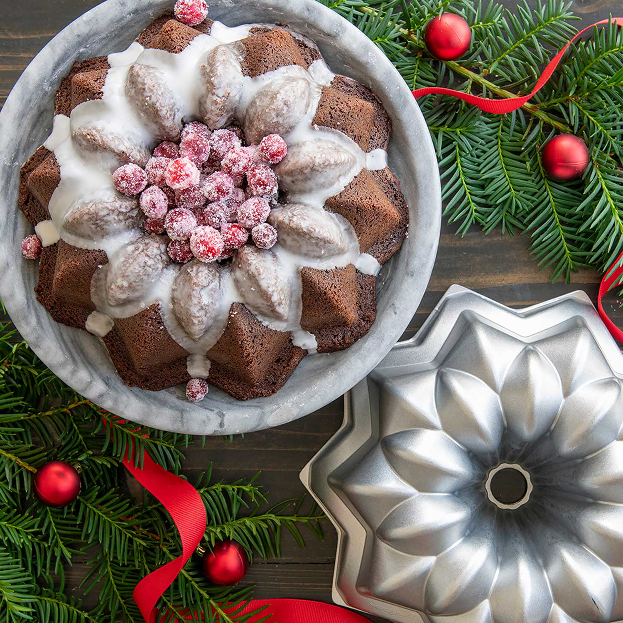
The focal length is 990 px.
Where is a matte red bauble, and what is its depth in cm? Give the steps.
Location: (565, 158)
Edges: (550, 177), (579, 138)
Apparent size = sqrt((579 - 550)**2 + (177 - 138)**2) = 49 px
Physical size ~ 3.1 cm
Distance = focal length * physical size / apparent size = 990 * 3.1 / 49 = 62.6 cm
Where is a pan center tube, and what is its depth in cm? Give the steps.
Location: (508, 486)
Edges: (493, 468), (523, 504)
Apparent size = sqrt((523 - 493)**2 + (504 - 468)**2) = 47 px
Physical size ~ 3.1 cm
Distance = focal length * physical size / apparent size = 990 * 3.1 / 47 = 65.3 cm
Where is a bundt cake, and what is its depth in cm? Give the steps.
Location: (212, 207)
Edges: (22, 182), (405, 229)
Apparent size = sqrt((405 - 22)**2 + (229 - 182)**2) = 386 px
Physical size ~ 20.3 cm
Distance = focal length * physical size / apparent size = 990 * 20.3 / 386 = 52.1 cm
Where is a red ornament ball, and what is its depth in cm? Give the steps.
Location: (448, 37)
Edges: (433, 55), (462, 17)
Apparent size = sqrt((462 - 433)**2 + (55 - 17)**2) = 48 px
Physical size ~ 2.9 cm
Distance = focal length * physical size / apparent size = 990 * 2.9 / 48 = 59.8 cm
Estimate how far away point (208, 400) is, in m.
0.57
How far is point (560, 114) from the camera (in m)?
0.65
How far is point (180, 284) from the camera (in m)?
0.51
